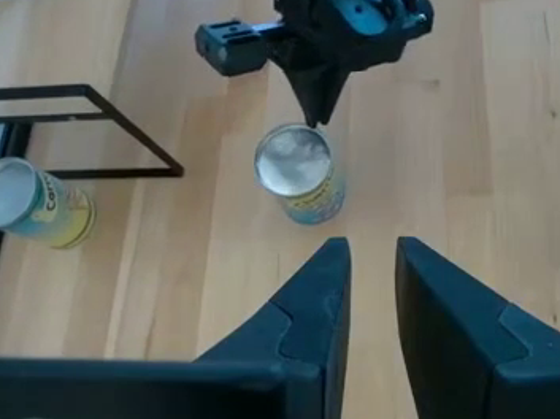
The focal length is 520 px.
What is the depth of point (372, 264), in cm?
49.0
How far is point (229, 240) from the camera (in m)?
0.521
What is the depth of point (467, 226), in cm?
48.8
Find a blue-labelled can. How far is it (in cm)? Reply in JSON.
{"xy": [23, 203], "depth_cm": 46.6}
